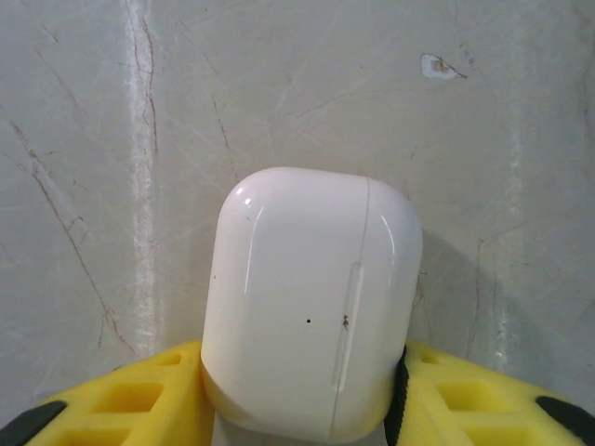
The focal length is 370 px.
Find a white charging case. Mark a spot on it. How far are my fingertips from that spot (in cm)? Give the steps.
Where the fingertips would meet: at (299, 362), depth ≈ 9.3 cm
White charging case: at (317, 257), depth ≈ 7.1 cm
Forward = object depth − fingertip depth = 7.1 − 9.3 = -2.2 cm
Right of the fingertips ≈ 0.3 cm
Down from the fingertips ≈ -2.9 cm
Straight-line distance = √(forward² + right² + down²) = √((-2.2)² + 0.3² + (-2.9)²) = 3.7 cm
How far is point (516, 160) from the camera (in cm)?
9.0
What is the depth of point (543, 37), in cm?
8.7
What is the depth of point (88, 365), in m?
0.095
